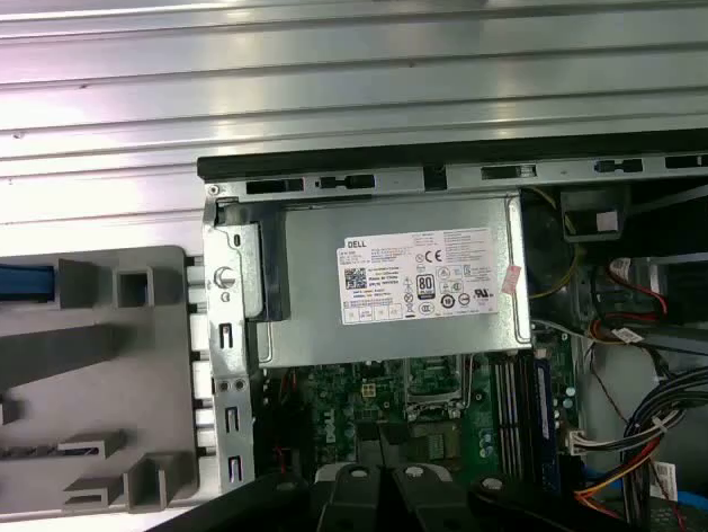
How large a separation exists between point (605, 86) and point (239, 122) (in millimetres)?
320

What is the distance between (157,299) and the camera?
1.092 feet

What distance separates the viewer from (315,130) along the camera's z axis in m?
0.38

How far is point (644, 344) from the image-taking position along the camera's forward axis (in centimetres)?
29.3

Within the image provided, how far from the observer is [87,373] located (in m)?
0.36

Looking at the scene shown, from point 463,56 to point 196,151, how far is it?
0.800 ft

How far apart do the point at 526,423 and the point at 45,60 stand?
19.79 inches

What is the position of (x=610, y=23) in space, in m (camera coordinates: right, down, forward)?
(0.226, -0.214, 0.393)

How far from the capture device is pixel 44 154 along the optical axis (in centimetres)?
37.5

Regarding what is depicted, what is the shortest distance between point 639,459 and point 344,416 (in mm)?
214

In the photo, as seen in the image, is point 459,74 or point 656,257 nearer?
point 656,257

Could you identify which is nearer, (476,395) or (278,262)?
(278,262)

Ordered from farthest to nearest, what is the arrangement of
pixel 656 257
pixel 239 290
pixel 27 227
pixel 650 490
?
pixel 27 227
pixel 650 490
pixel 656 257
pixel 239 290

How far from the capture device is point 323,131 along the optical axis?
15.02 inches

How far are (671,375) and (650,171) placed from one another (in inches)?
7.04

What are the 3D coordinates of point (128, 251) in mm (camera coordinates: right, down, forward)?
(-187, -12, 367)

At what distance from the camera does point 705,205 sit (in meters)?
0.25

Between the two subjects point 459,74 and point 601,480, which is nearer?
point 601,480

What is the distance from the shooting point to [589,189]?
0.738ft

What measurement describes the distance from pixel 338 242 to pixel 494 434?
23.4 cm

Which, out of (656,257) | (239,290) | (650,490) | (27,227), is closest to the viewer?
(239,290)

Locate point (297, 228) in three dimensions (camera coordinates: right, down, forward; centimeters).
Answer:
(-2.8, -1.9, 22.0)

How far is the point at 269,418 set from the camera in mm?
232
